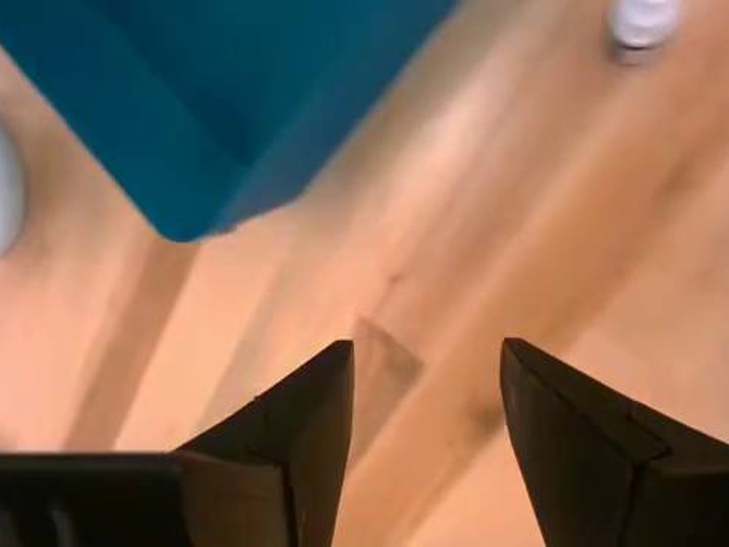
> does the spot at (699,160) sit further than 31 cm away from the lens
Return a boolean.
False
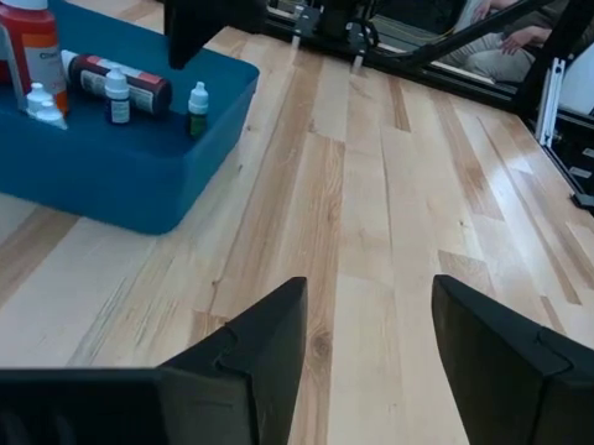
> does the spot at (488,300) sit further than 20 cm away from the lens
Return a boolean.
False
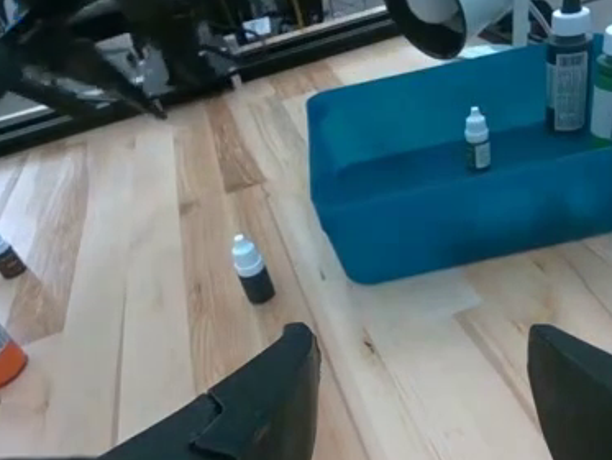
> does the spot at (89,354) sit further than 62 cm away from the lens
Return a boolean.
False
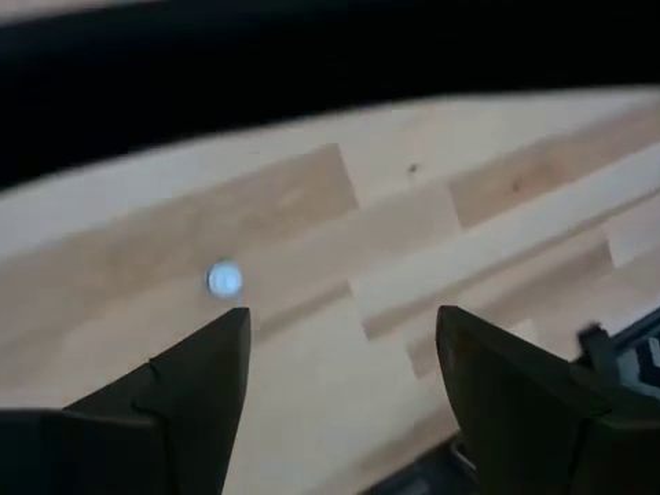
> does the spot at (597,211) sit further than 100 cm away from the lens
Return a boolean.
False
